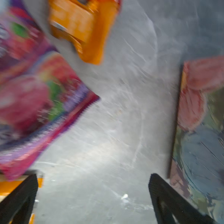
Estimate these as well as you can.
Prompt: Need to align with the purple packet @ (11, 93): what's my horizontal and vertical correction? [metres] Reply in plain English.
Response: The end effector points straight at the purple packet @ (11, 93) after shifting 0.070 m to the left and 0.051 m up.

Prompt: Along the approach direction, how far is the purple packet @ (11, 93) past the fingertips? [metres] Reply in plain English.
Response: In the pointing direction, the distance still to close between the jaws and the purple packet @ (11, 93) is 0.044 m.

